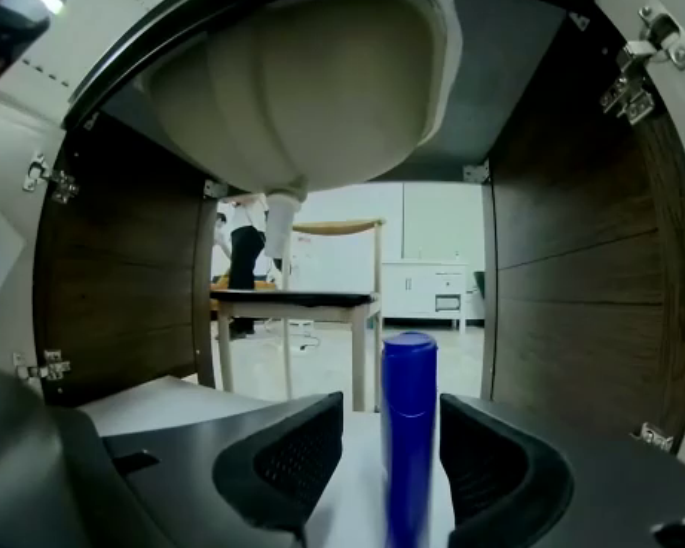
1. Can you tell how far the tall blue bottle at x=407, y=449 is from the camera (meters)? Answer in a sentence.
Along the camera's viewing axis, the tall blue bottle at x=407, y=449 is 0.08 m out.
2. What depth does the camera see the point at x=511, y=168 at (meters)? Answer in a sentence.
The photo places the point at x=511, y=168 at a depth of 0.30 m.
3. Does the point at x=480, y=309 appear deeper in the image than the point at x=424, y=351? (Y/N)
Y
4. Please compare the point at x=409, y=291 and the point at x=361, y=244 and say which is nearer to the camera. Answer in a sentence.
Of the point at x=409, y=291 and the point at x=361, y=244, the one in front from the camera's view is the point at x=409, y=291.
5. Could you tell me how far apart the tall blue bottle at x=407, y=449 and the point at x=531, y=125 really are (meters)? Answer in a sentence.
The segment joining the tall blue bottle at x=407, y=449 and the point at x=531, y=125 has a length of 0.40 m.
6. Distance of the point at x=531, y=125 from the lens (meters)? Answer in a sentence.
Seen from the camera, the point at x=531, y=125 lies at a depth of 0.22 m.
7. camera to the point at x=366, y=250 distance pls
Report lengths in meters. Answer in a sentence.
From the lens, the point at x=366, y=250 is about 3.04 m away.
